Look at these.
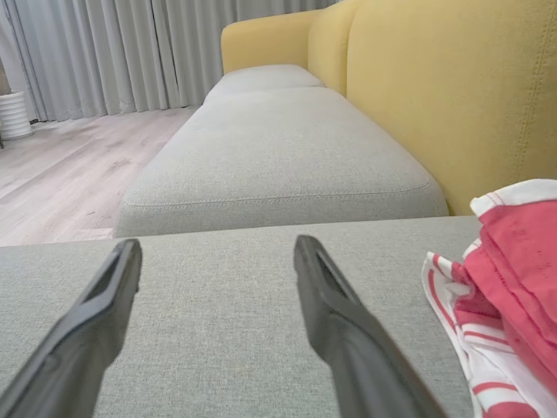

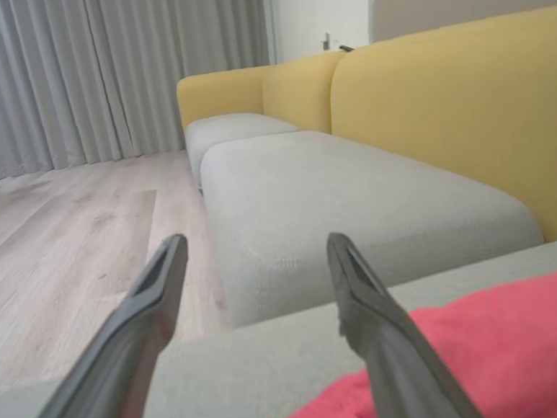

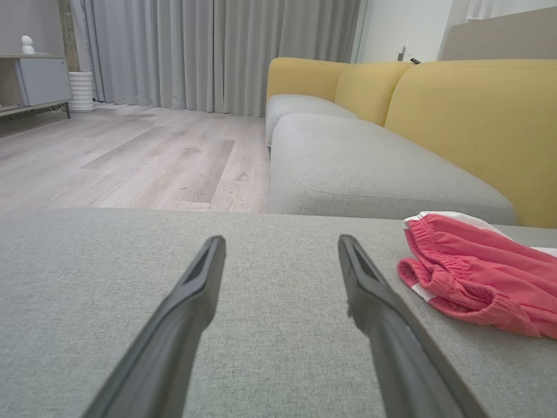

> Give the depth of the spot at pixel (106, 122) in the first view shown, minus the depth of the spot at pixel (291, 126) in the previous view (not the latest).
4.3 ft
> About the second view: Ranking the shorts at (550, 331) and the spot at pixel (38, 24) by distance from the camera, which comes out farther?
The spot at pixel (38, 24)
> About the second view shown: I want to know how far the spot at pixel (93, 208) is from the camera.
6.4 ft
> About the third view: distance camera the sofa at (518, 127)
2.4 ft
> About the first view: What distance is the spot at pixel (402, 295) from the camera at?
1.0 ft
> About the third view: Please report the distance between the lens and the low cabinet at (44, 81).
6.8 ft
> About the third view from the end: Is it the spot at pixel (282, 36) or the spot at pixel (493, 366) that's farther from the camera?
The spot at pixel (282, 36)
